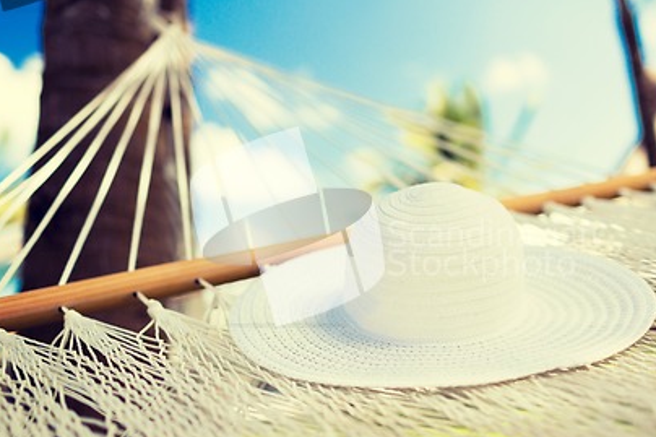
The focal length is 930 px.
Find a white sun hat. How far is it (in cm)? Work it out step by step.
Location: (450, 304)
Edge pixels: (229, 320), (648, 288)
Apparent size = sqrt((648 - 229)^2 + (320 - 288)^2) = 420 px
Physical size ≈ 40.0 cm
Distance = focal length * physical size / apparent size = 930 * 40.0 / 420 = 88.6 cm
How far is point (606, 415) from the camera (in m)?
0.750
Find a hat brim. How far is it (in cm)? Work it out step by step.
Location: (525, 348)
Edge pixels: (252, 358), (655, 309)
Apparent size = sqrt((655 - 252)^2 + (358 - 309)^2) = 406 px
Physical size ≈ 38.9 cm
Distance = focal length * physical size / apparent size = 930 * 38.9 / 406 = 89.1 cm
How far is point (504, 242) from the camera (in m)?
0.892
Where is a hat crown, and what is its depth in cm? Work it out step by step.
Location: (442, 267)
Edge pixels: (385, 337), (497, 202)
Apparent size = sqrt((497 - 385)^2 + (337 - 202)^2) = 175 px
Physical size ≈ 16.6 cm
Distance = focal length * physical size / apparent size = 930 * 16.6 / 175 = 88.2 cm
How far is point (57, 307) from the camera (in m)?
0.989
